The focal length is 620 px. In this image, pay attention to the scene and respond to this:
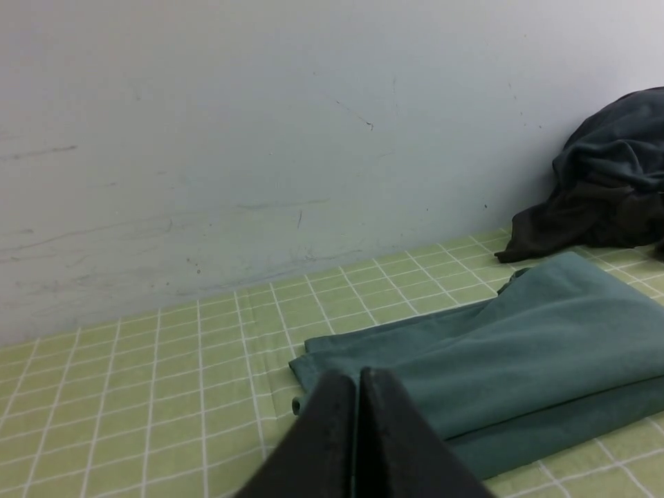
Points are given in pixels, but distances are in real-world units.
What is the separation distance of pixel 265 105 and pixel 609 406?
0.488 meters

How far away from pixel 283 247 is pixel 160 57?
274mm

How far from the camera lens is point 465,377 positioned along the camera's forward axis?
1.522ft

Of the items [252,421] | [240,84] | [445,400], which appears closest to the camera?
[445,400]

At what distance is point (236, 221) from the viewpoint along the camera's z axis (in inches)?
30.81

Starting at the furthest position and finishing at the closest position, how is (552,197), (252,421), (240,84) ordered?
(552,197) → (240,84) → (252,421)

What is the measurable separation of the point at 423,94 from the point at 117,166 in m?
0.378

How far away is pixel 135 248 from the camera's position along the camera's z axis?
75.8 centimetres

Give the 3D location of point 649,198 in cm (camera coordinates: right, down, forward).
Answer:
(36.4, -5.8, 71.2)

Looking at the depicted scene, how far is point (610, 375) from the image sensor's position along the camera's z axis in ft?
1.480

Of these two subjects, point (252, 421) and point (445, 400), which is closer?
point (445, 400)

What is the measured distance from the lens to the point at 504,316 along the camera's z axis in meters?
0.573

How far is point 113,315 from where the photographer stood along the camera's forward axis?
0.783 m

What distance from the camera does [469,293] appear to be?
704 mm

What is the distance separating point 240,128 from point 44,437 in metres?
0.386

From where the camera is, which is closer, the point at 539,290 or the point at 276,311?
the point at 539,290

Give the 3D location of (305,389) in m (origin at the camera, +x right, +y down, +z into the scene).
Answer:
(-0.024, 0.124, 0.553)

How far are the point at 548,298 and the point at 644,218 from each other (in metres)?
0.233

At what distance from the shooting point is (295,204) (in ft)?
2.611

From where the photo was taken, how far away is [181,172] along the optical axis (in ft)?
2.424

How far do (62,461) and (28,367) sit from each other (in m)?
0.204

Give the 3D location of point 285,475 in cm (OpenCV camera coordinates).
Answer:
(-0.6, 2.9, 7.9)

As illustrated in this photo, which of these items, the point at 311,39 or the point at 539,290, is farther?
the point at 311,39
